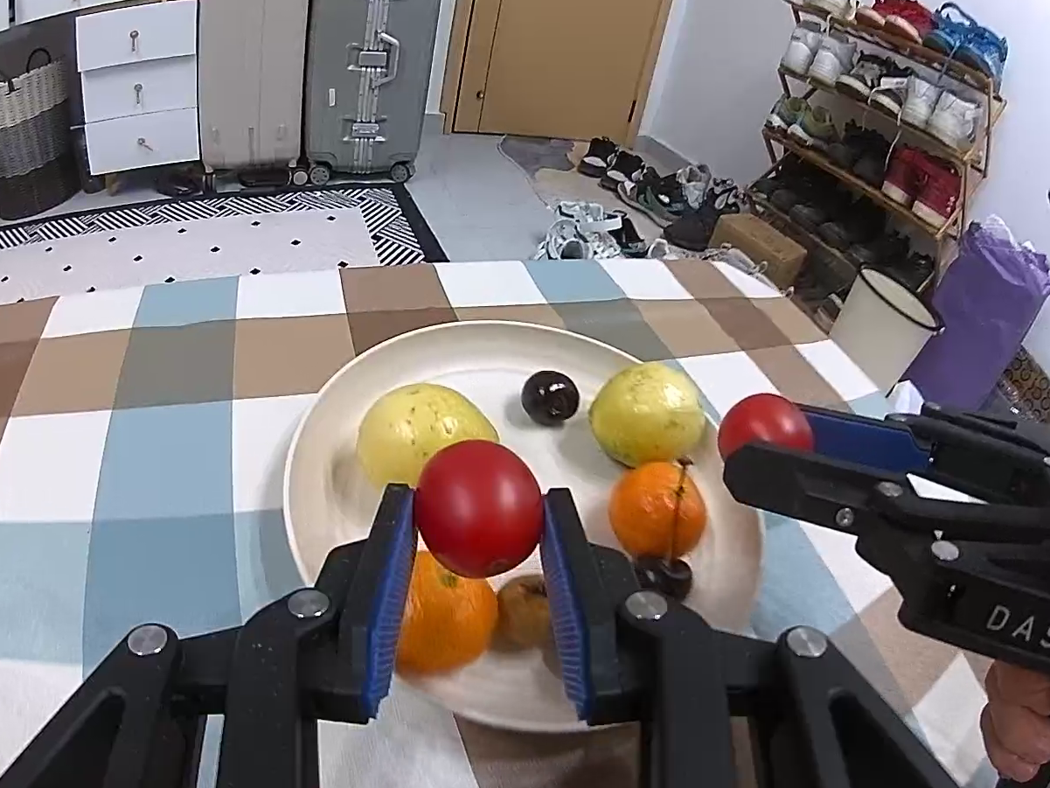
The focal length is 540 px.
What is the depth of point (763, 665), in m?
0.07
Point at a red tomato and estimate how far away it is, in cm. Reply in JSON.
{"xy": [475, 498], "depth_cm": 11.0}
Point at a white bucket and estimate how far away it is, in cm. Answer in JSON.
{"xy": [883, 324], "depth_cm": 91.8}
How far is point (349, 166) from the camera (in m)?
1.45
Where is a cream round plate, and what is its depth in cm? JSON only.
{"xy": [484, 360], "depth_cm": 27.3}
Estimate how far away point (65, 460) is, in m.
0.19
